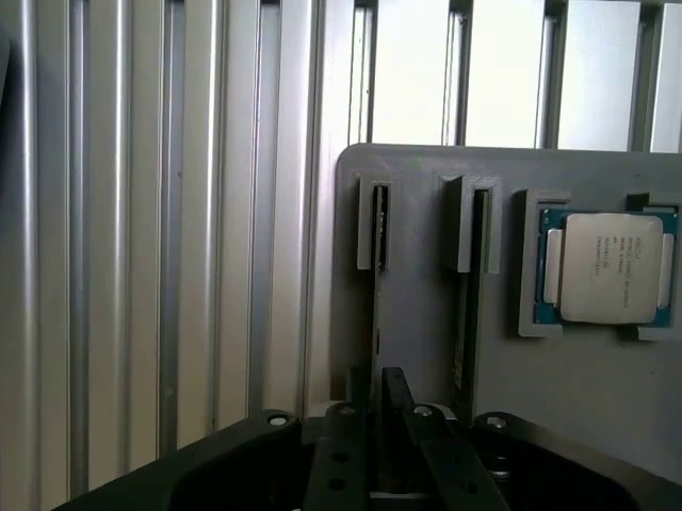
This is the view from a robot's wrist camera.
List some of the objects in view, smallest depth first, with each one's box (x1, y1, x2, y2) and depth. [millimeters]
silver CPU processor: [543, 213, 673, 325]; 159 mm
gray plastic tray: [331, 145, 682, 482]; 176 mm

